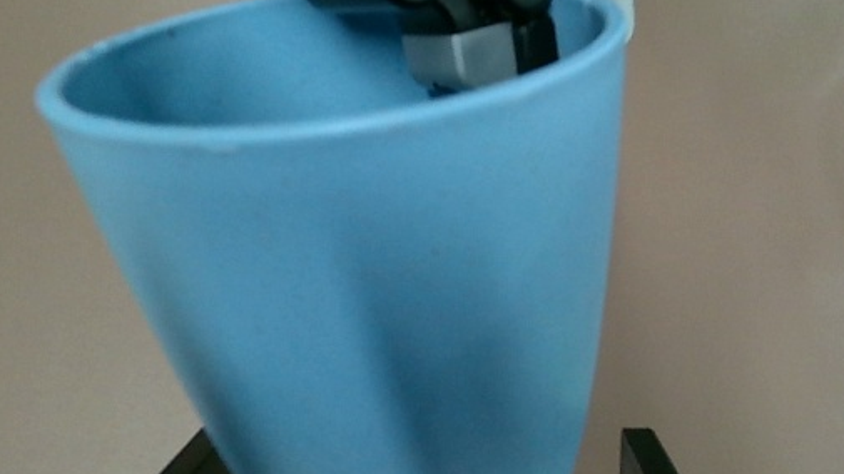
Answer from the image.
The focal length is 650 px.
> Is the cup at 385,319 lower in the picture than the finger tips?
No.
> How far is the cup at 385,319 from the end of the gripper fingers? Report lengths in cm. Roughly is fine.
About 10 cm.
